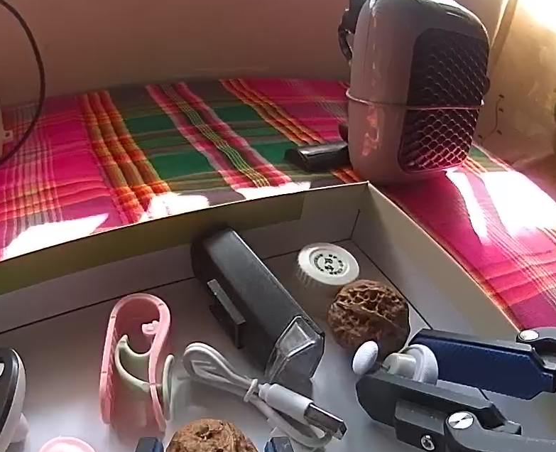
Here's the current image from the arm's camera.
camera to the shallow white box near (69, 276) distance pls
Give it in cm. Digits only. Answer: 15.2
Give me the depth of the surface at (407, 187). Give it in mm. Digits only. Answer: 301
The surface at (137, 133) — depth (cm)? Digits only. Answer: 31.7
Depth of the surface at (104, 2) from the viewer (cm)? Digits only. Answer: 35.7
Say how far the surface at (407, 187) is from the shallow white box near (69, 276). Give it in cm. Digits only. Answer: 23.0
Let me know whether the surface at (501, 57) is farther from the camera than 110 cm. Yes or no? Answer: no
